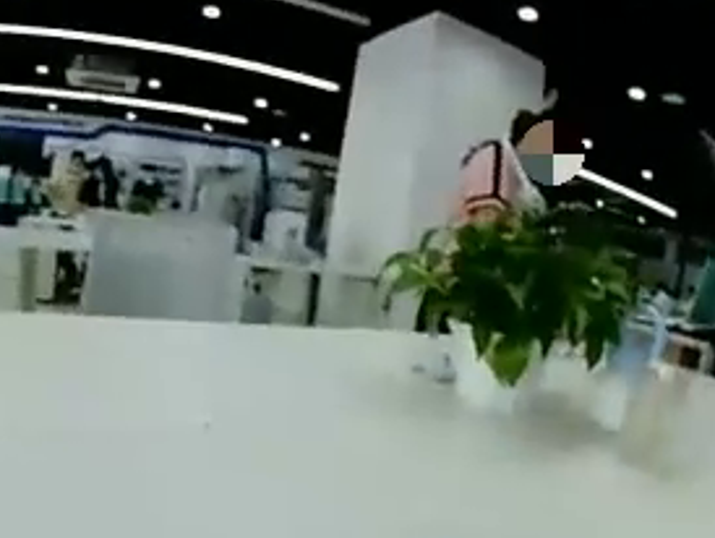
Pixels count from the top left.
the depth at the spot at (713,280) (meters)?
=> 1.555
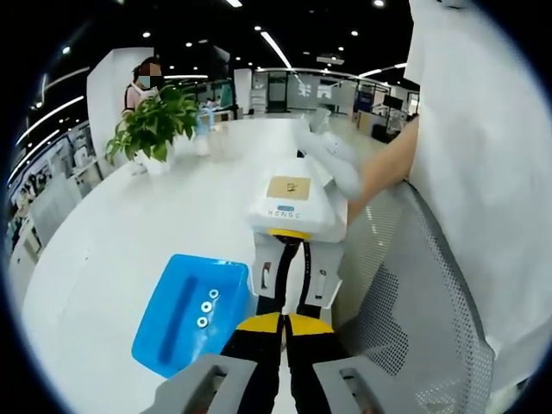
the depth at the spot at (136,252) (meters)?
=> 0.292
